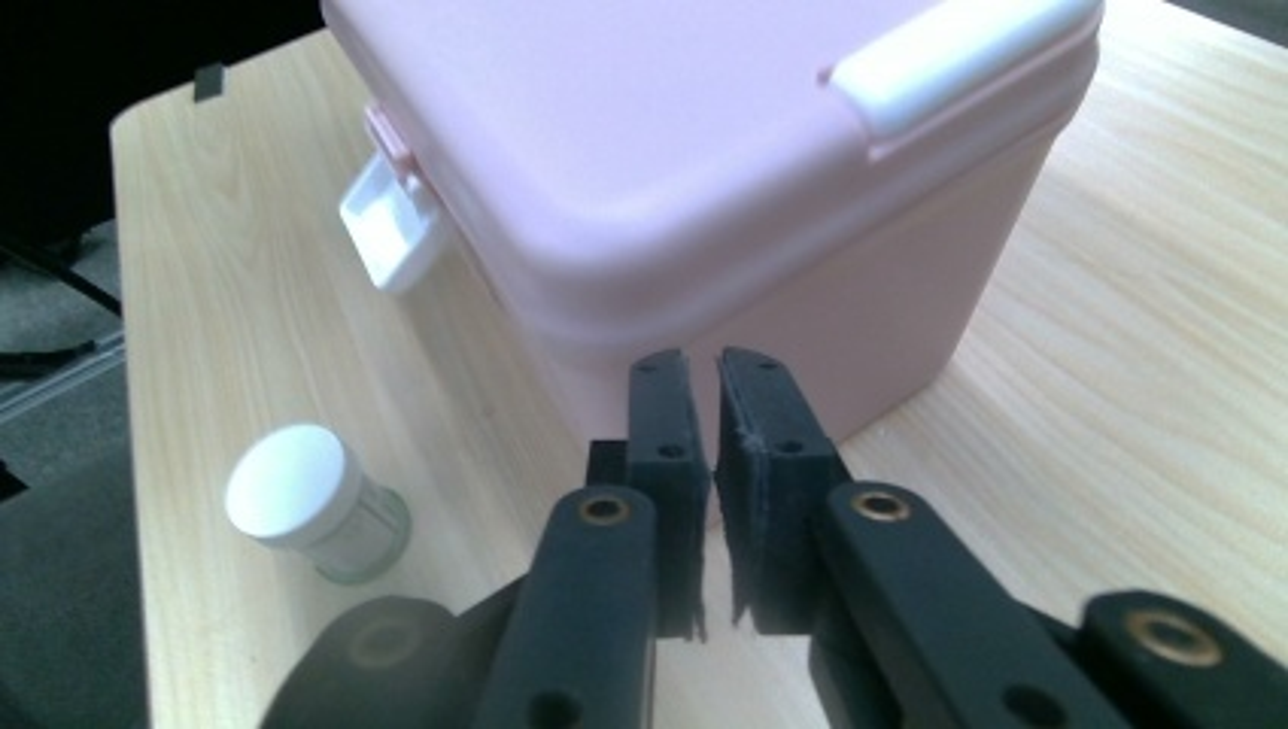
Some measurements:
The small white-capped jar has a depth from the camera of 210 millimetres.
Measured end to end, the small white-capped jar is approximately 64 millimetres.
